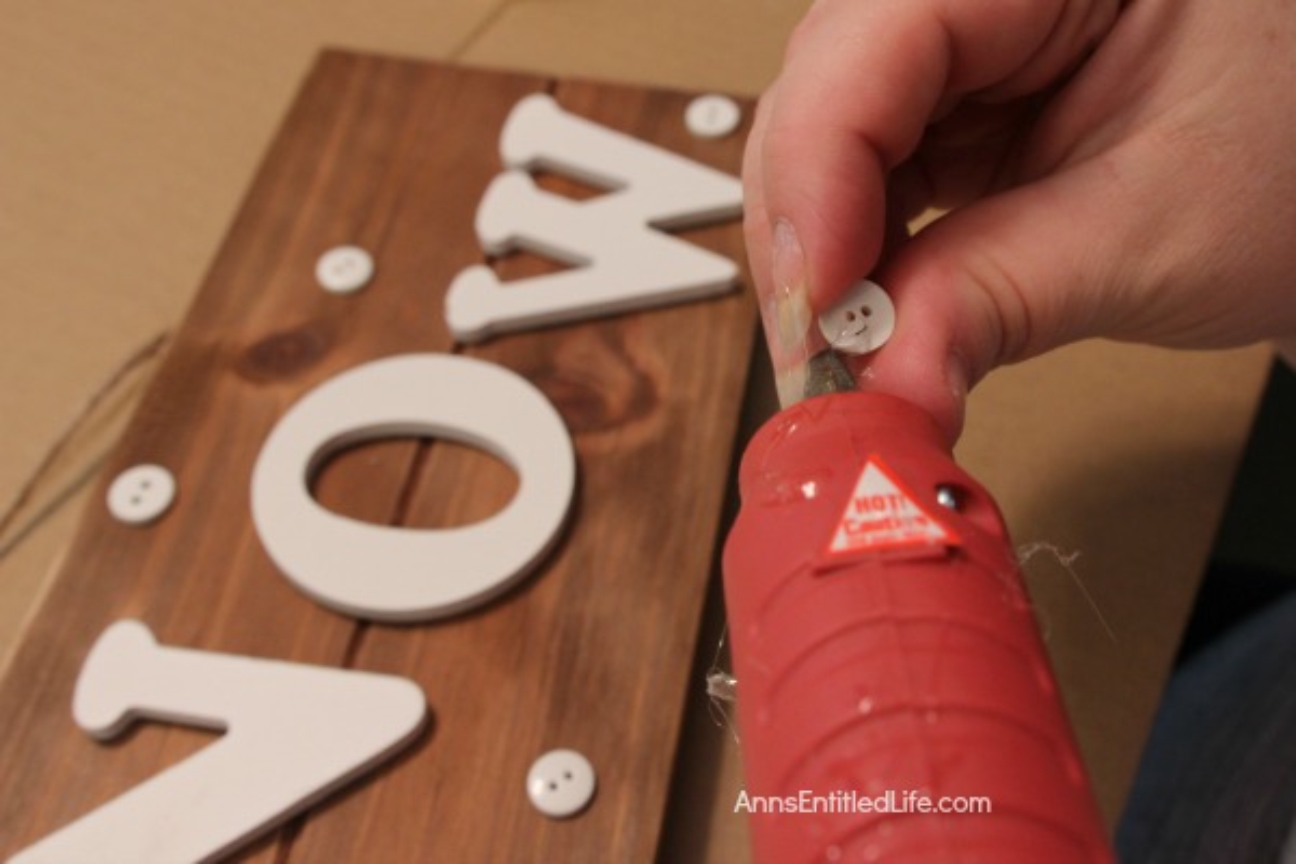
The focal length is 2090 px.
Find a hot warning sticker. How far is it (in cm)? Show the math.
Pixel: (884, 517)
Edges: (845, 510), (957, 538)
Size in pixels = √((957 - 845)² + (538 - 510)²) = 115 px
Real size ≈ 1.6 cm
Depth = focal length · real size / size in pixels = 2090 · 1.6 / 115 = 29.1 cm
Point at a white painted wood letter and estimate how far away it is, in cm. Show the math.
Pixel: (413, 554)
Edges: (258, 532), (569, 441)
Size in pixels = √((569 - 258)² + (532 - 441)²) = 324 px
Real size ≈ 6.8 cm
Depth = focal length · real size / size in pixels = 2090 · 6.8 / 324 = 43.9 cm
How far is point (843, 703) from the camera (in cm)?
27.2
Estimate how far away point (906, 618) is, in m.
0.276
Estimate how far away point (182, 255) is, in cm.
52.9
